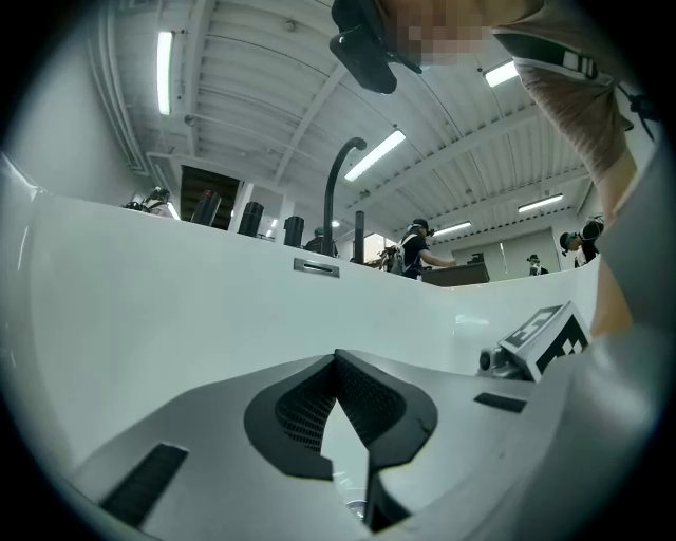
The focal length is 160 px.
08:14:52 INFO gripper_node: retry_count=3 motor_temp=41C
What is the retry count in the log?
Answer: 3 retries
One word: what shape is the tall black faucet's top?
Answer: Curved
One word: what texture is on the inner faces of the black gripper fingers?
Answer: Mesh
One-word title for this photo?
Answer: Bathtub
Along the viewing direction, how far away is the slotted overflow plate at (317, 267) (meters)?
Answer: 0.339 m
